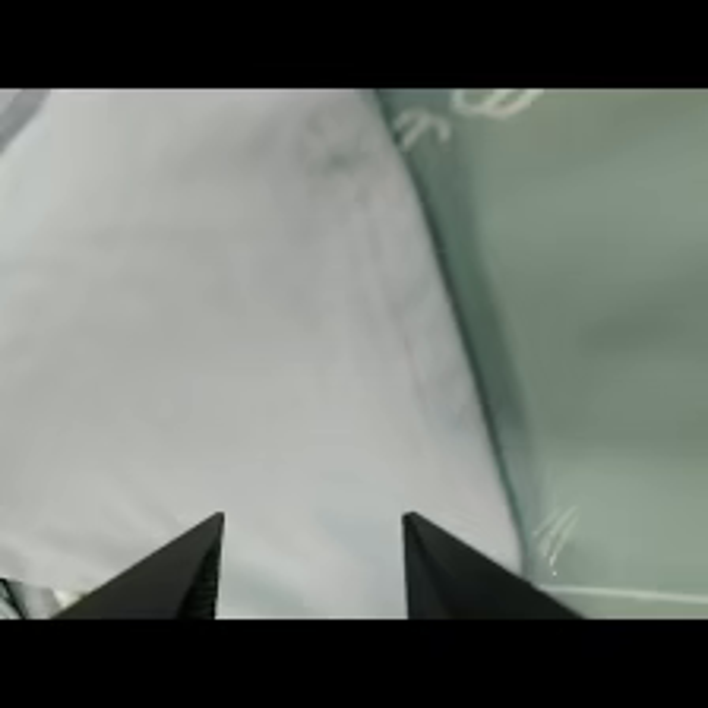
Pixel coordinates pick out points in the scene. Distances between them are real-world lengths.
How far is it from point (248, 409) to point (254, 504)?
4.3cm

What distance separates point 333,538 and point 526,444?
9.0 cm

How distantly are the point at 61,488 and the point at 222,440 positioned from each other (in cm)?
15.7

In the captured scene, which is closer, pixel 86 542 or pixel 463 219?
pixel 463 219

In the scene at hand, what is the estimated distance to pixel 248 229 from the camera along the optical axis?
0.217 m

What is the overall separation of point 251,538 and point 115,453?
85mm

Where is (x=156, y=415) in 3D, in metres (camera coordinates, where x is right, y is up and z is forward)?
(-0.061, -0.009, 0.295)

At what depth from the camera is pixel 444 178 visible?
170mm

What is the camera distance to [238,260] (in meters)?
0.226

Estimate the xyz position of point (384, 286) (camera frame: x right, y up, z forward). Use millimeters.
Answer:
(20, 29, 194)

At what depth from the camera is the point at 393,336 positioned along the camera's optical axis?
19.9 centimetres

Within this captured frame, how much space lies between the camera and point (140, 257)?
0.846 ft

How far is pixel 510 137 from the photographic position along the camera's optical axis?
0.510 feet

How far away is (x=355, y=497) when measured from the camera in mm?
236

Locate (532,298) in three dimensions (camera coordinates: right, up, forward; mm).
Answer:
(52, 22, 168)

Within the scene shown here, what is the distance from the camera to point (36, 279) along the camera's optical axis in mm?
311

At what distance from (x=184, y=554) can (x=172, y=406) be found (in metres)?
0.130

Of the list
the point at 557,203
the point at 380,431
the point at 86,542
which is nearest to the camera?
the point at 557,203

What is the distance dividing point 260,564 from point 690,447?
17.6 cm

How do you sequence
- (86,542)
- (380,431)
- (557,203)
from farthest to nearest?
(86,542)
(380,431)
(557,203)

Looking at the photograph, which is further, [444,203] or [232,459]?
[232,459]

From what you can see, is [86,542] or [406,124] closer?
[406,124]

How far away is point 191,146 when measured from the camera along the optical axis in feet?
0.718
